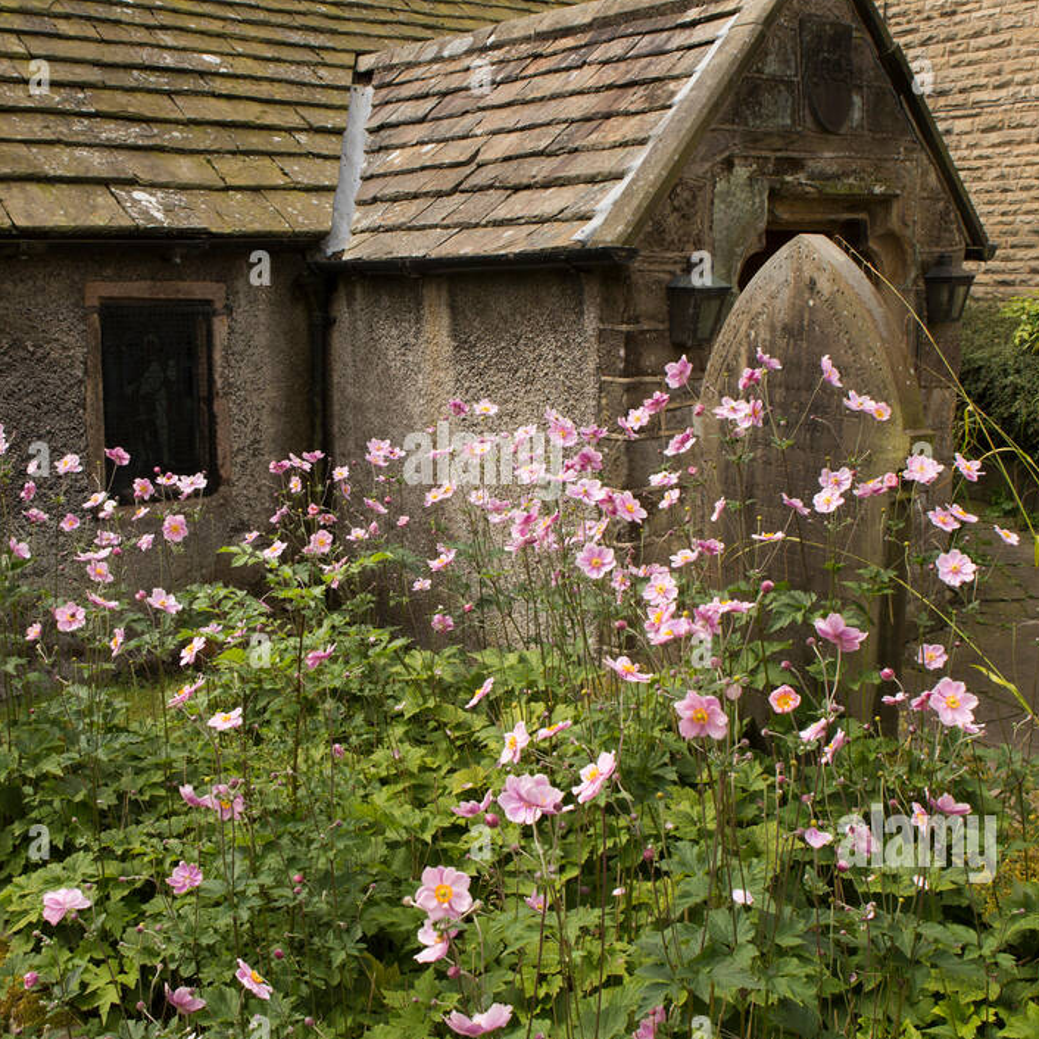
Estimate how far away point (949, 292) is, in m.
7.258
